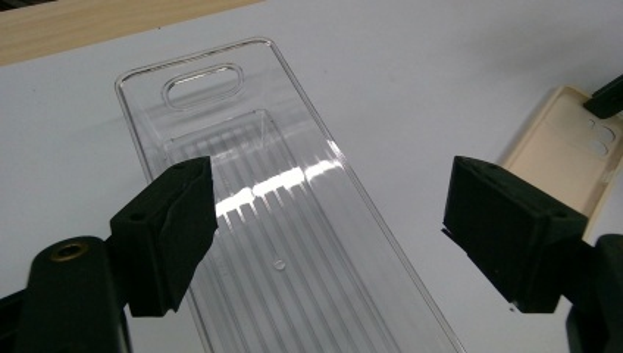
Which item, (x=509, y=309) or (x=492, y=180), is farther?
(x=509, y=309)

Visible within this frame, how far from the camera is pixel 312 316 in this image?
20.8 centimetres

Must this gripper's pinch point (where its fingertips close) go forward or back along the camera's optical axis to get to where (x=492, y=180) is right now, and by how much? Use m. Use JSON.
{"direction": "back", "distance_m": 0.028}

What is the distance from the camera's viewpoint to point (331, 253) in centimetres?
22.7

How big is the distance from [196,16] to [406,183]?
276mm

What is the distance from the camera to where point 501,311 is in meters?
0.225

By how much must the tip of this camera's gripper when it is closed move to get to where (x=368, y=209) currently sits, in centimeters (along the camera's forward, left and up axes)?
(13.4, -3.4, -2.3)

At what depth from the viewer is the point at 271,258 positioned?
0.723 feet

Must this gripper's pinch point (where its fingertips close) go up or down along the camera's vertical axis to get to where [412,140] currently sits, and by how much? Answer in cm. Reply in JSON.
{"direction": "up", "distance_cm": 3.4}

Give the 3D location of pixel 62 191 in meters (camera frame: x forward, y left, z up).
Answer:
(0.223, 0.176, -0.011)

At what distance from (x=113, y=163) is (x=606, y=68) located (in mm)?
498

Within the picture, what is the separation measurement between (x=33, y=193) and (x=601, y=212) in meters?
0.445

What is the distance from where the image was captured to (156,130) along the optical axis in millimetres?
251

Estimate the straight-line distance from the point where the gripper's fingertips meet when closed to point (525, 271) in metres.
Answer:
0.059

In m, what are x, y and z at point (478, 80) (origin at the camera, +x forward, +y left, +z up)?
(0.319, -0.168, 0.097)

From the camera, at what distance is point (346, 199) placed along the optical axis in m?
0.247

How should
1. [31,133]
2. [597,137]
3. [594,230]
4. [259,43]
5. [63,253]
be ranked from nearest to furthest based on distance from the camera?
[63,253]
[259,43]
[31,133]
[594,230]
[597,137]

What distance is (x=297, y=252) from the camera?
0.224m

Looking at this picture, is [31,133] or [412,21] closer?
[31,133]

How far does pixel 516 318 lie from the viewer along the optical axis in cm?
22.4

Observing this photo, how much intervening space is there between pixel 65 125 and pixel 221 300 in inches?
7.21

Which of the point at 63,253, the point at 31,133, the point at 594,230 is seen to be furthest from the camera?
the point at 594,230

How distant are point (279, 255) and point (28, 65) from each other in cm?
26.5

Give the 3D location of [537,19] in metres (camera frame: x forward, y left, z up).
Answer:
(0.372, -0.266, 0.185)

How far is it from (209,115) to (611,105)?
0.369 metres

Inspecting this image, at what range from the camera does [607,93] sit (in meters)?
0.298

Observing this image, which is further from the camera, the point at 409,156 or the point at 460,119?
the point at 460,119
